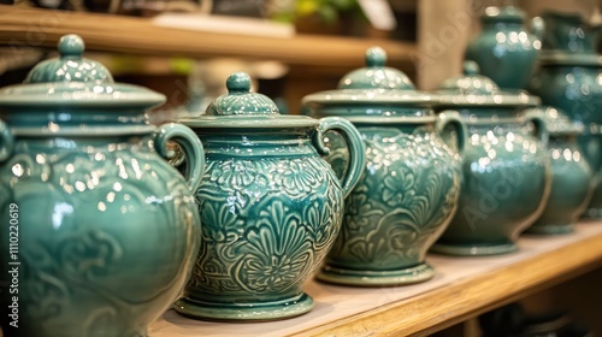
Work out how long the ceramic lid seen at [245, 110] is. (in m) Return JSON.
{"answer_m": 0.140}
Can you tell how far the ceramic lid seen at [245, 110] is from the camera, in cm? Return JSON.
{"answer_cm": 133.8}
